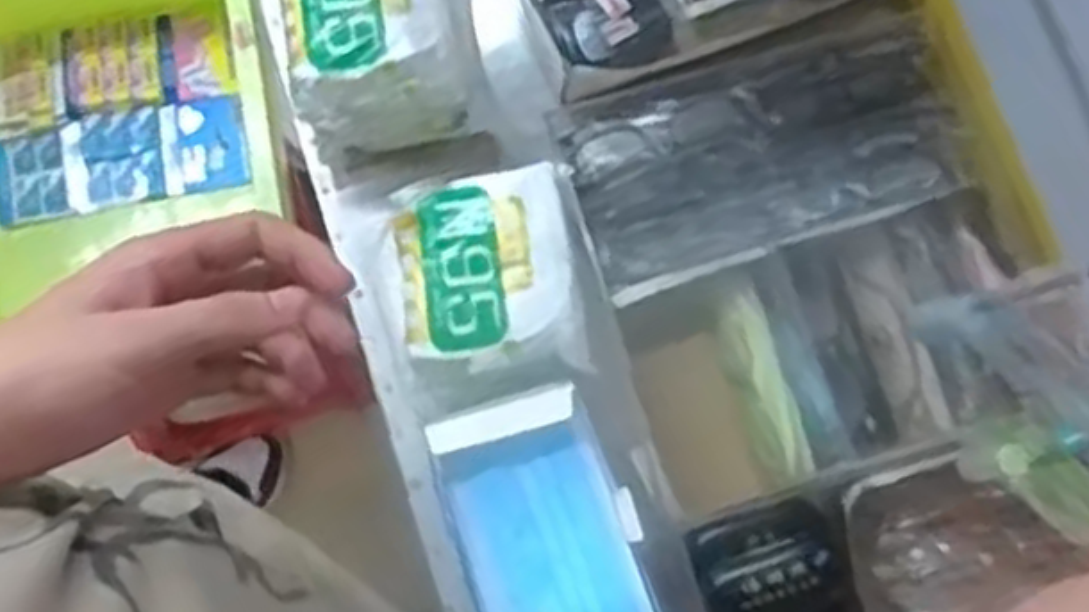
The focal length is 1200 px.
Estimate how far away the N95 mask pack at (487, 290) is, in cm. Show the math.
Opposite edges: (449, 181), (508, 394)
Physical span ≈ 14.6 cm
Span in pixels = sqrt((508 - 449)^2 + (394 - 181)^2) = 221 px
Distance = focal length * physical span / span in pixels = 1200 * 14.6 / 221 = 79.3 cm
